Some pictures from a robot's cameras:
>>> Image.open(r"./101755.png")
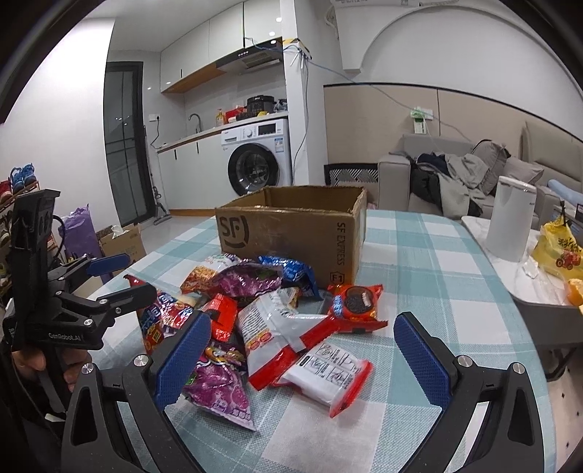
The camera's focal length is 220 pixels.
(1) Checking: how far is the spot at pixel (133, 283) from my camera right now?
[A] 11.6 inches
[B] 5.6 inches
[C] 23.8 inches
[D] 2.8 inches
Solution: B
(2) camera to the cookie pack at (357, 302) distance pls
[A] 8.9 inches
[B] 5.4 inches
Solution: A
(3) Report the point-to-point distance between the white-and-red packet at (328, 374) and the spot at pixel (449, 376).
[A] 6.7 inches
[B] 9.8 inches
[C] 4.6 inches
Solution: C
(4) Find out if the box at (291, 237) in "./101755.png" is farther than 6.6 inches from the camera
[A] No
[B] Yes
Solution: B
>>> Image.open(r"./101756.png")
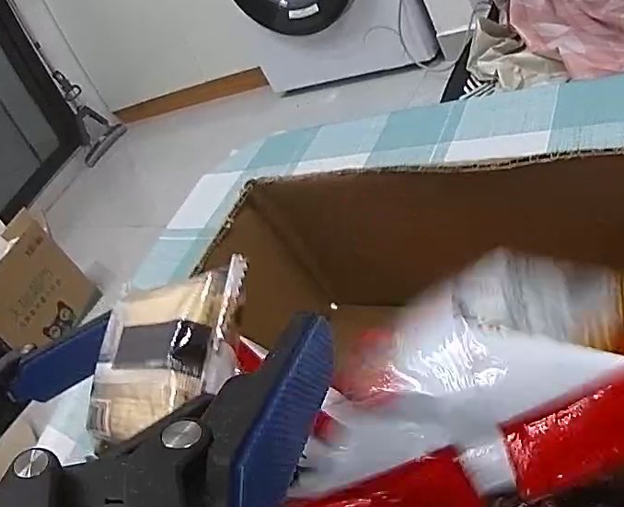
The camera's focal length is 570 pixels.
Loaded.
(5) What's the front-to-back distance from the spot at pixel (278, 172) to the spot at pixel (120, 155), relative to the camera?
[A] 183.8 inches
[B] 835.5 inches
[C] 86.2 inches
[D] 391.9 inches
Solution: C
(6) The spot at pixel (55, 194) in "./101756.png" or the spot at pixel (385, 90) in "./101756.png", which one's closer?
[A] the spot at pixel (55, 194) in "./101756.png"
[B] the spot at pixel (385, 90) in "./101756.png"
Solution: B
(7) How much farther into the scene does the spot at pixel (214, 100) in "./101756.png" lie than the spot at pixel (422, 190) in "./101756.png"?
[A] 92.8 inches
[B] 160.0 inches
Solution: A
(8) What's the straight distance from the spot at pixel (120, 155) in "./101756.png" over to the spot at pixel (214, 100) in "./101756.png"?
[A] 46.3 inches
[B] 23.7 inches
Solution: B
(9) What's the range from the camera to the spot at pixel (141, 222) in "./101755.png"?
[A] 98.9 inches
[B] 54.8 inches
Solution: A
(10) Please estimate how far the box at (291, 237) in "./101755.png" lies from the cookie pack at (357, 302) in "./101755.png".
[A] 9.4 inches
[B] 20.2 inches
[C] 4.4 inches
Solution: C
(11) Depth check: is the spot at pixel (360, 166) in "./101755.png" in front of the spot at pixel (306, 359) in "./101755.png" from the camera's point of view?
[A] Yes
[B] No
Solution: B
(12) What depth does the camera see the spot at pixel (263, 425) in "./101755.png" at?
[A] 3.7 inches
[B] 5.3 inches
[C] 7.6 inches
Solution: B
